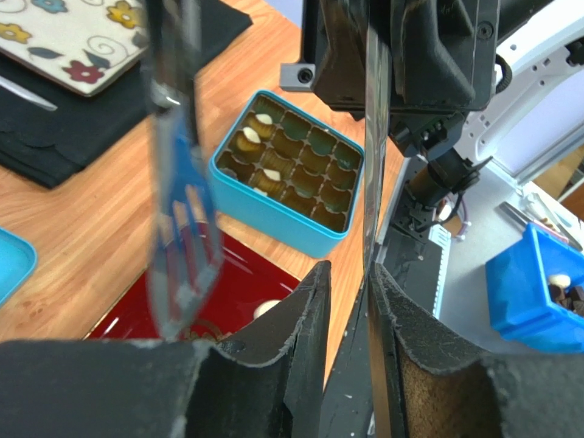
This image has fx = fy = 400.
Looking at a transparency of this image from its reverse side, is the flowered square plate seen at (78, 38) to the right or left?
right
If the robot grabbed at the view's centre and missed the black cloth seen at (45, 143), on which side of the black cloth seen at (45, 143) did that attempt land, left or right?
right
